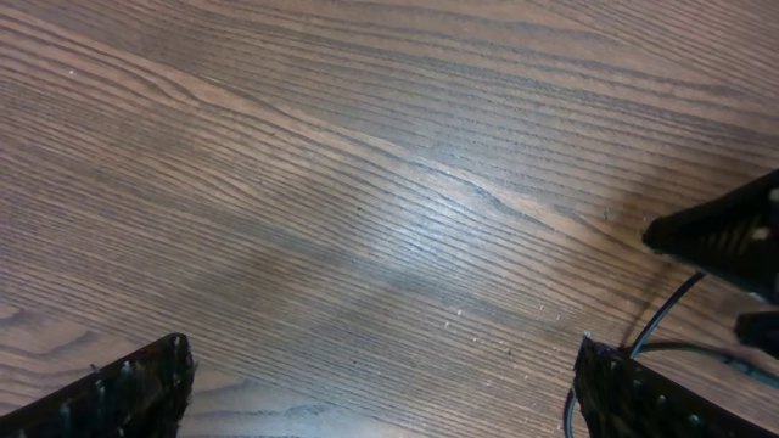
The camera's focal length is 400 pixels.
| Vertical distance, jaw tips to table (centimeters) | 14.7 |
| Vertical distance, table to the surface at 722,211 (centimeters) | 6.5 |
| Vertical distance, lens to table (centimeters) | 24.3 |
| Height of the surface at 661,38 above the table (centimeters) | 0.0 |
